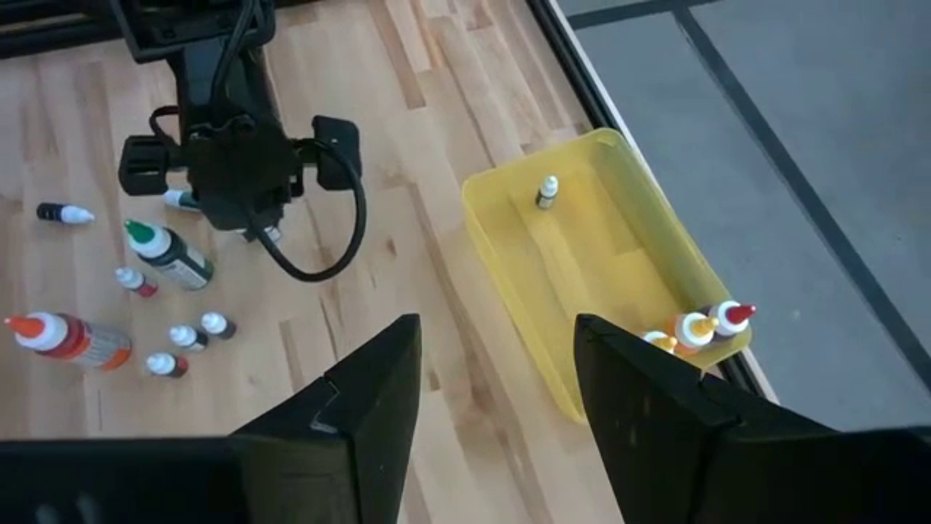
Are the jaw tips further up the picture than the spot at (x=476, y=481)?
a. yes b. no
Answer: a
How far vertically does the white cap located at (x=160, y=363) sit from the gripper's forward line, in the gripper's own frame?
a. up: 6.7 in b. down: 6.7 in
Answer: b
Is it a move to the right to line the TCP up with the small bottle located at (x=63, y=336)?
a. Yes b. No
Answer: b
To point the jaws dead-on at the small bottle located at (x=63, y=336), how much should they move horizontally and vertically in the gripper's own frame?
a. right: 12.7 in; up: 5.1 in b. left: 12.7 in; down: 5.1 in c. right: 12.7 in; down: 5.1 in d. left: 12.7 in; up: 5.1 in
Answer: b
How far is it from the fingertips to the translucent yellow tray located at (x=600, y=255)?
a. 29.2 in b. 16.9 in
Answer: b
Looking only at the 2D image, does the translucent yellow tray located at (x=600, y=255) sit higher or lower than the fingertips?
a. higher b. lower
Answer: a
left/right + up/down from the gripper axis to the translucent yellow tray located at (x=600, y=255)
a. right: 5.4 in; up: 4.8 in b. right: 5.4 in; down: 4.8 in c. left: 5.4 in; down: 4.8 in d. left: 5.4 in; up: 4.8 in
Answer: b
